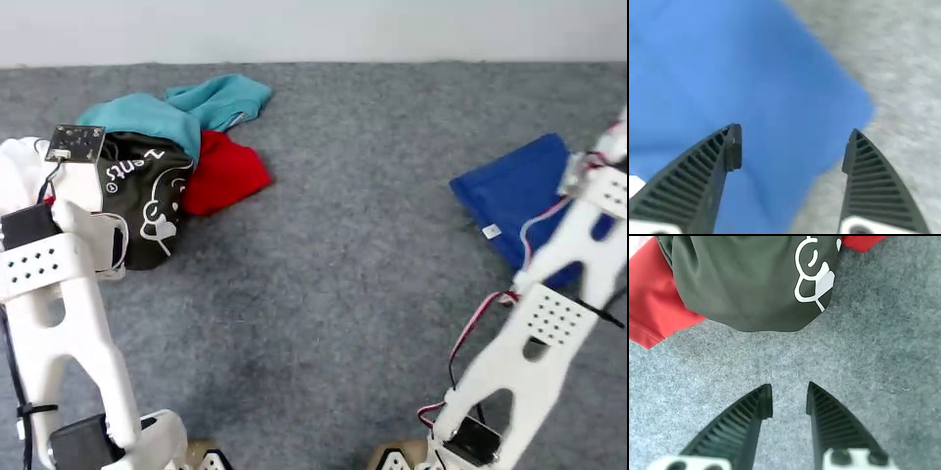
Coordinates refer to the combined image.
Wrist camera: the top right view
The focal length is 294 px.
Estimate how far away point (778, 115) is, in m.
0.20
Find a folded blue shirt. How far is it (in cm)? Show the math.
Pixel: (717, 53)
Edge pixels: (645, 179), (789, 11)
Span in pixels = √((789 − 645)² + (179 − 11)²) = 221 px
Actual span ≈ 14.9 cm
Distance from the camera = focal length × actual span ÷ span in pixels = 294 × 14.9 ÷ 221 = 19.8 cm
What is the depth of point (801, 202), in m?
0.20
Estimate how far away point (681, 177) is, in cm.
9.6
